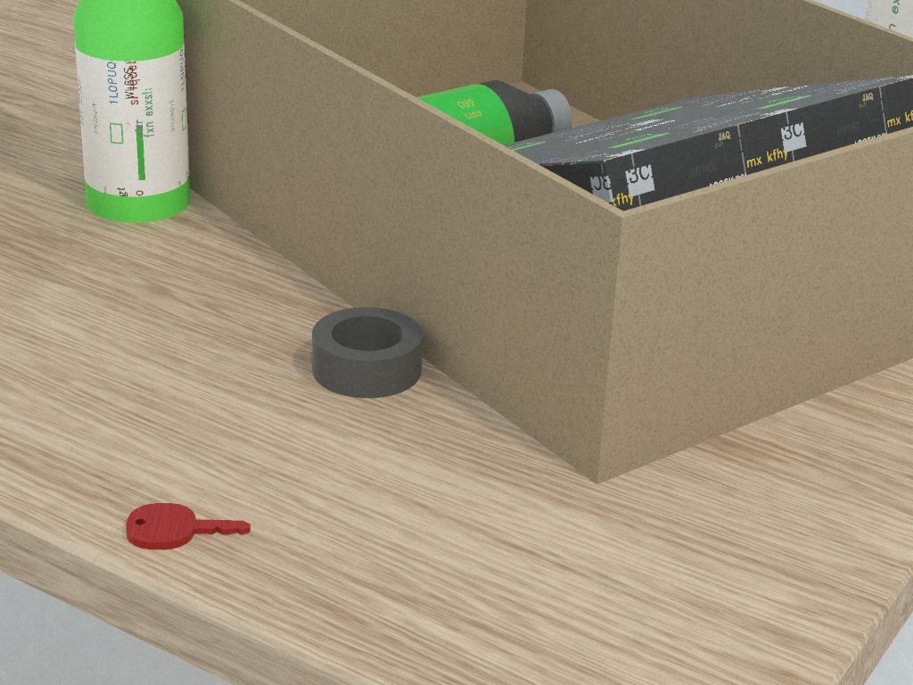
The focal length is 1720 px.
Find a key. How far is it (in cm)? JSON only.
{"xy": [173, 526], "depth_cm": 65.9}
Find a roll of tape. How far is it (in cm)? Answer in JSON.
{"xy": [366, 352], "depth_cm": 75.1}
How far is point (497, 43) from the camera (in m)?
1.071
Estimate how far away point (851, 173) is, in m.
0.717
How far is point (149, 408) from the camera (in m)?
0.740
